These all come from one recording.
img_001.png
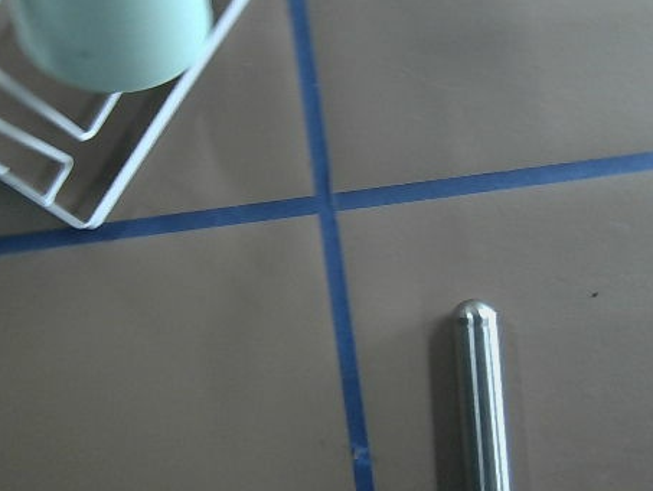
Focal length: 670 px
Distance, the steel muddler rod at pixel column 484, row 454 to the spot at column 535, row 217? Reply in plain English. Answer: That's roughly 127 mm.
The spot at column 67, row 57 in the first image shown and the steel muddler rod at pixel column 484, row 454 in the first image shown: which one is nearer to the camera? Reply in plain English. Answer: The nearer one is the spot at column 67, row 57 in the first image shown.
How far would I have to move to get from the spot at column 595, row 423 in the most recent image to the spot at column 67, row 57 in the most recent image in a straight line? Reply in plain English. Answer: Close to 306 mm.
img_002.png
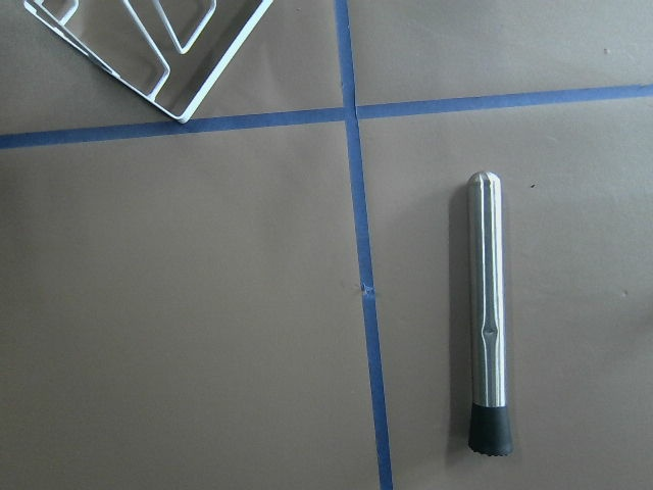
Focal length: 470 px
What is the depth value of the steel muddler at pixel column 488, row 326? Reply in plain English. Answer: About 347 mm.
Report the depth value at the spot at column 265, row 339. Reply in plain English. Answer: Roughly 352 mm from the viewpoint.
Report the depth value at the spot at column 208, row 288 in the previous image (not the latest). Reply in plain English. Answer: The spot at column 208, row 288 in the previous image (not the latest) sits about 352 mm away.
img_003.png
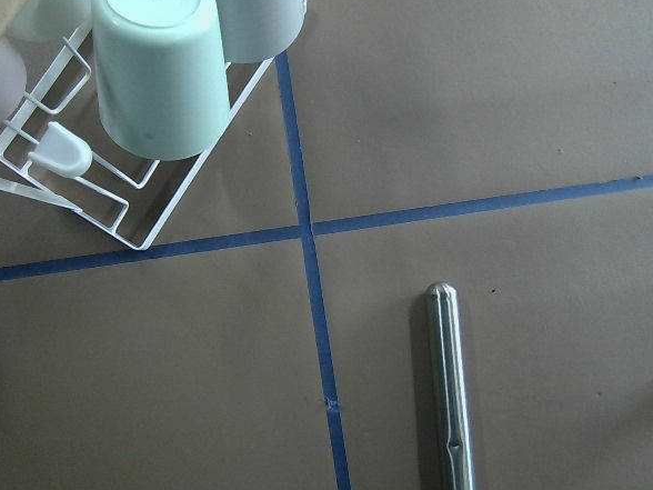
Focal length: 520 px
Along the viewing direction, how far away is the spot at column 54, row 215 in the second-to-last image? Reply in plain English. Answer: It's roughly 336 mm from the lens.
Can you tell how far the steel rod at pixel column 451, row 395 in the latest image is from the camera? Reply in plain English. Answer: About 376 mm from the camera.
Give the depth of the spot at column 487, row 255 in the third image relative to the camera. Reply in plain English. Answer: 400 mm or so.
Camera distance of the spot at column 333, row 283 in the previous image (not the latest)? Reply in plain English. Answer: Somewhere near 355 mm.
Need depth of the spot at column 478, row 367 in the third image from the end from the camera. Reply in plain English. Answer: About 346 mm.
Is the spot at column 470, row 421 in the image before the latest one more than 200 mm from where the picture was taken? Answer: Yes.
